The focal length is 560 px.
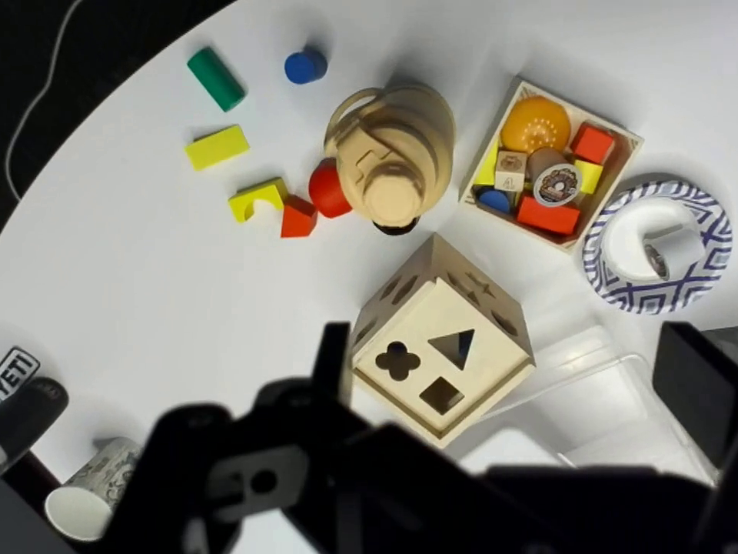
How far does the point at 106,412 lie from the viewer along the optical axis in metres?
0.859

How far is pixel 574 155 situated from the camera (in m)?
0.585

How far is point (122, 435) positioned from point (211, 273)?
0.323 meters

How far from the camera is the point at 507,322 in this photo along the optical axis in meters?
0.585

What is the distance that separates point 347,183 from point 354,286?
1.018 feet

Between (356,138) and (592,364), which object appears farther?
(592,364)

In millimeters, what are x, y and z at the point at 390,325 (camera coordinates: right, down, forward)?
(22, 48, 559)

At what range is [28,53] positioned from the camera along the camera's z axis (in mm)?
1456

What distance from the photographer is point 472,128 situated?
2.011 ft

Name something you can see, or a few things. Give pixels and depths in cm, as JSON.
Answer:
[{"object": "wooden shape-sorter cube", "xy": [441, 355], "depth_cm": 56.1}]

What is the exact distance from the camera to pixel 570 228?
1.941 ft

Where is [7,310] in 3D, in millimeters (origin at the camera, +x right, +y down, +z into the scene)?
(-502, 47, 811)

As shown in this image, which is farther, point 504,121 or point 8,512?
point 8,512

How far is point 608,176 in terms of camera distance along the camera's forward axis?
572 mm

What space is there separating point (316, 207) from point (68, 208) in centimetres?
33.5

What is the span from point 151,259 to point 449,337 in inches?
16.34

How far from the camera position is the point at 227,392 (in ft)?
2.652

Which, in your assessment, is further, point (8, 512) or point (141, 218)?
point (8, 512)
